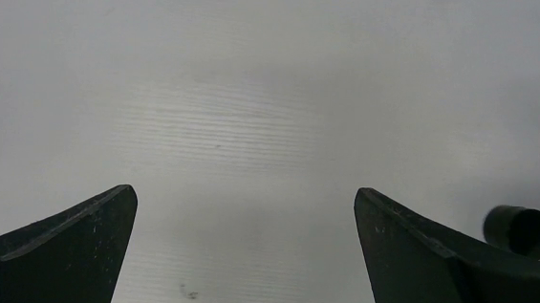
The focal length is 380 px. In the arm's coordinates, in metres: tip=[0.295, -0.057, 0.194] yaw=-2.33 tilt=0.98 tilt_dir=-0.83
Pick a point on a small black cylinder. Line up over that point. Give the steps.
Small black cylinder: at (520, 229)
Where the gripper would land: (233, 189)
Offset right in the picture ~ 0.245 m
Offset up in the picture ~ -0.035 m
Picture right, in the arm's axes = (cos(yaw), sin(yaw)) = (cos(-2.33), sin(-2.33)) = (-0.688, -0.725)
Picture up, in the arm's axes = (-sin(yaw), cos(yaw)) = (0.725, -0.688)
Move = offset right * picture right + offset up * picture up = 0.245 * (-0.688, -0.725) + (-0.035) * (0.725, -0.688) = (-0.194, -0.154) m
Target = tip + move = (0.295, -0.057) + (-0.194, -0.154) = (0.101, -0.211) m
Length of the move = sqrt((-0.194)**2 + (-0.154)**2) = 0.248 m
Lined up already (within 0.02 m)? 0.248 >= 0.02, so no
